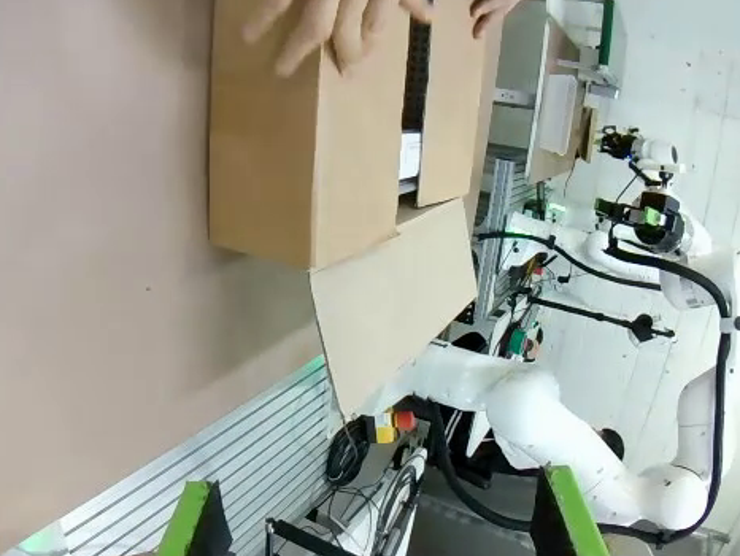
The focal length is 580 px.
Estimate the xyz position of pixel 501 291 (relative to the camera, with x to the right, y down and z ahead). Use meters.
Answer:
(0.496, 0.048, 2.141)

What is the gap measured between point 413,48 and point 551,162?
171.0 centimetres

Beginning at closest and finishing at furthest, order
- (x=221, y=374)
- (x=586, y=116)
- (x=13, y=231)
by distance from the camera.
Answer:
1. (x=13, y=231)
2. (x=221, y=374)
3. (x=586, y=116)

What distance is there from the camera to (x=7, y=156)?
0.920 ft

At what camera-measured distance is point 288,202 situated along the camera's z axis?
406mm

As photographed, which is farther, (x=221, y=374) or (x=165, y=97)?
(x=221, y=374)

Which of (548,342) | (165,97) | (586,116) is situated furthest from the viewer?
(548,342)

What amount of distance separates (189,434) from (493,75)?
2.775 feet

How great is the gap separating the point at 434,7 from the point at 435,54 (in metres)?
0.05

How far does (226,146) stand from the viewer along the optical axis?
0.42 m

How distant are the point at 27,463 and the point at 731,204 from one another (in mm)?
3431

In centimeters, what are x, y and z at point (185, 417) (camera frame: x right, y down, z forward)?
(-16.4, 12.3, 48.3)

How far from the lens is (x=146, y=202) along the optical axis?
0.39 metres

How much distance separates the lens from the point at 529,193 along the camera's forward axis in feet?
7.52

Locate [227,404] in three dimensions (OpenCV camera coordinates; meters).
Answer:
(-0.137, 0.121, 0.534)

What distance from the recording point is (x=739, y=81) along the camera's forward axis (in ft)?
8.64

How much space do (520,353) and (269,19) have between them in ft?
6.56

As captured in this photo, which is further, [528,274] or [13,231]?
[528,274]

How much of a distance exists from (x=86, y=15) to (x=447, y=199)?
43.9cm

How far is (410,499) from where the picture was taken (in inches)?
52.14

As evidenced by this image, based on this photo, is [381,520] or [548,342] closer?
[381,520]

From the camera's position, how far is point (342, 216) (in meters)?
0.43

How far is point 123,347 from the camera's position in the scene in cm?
39.9
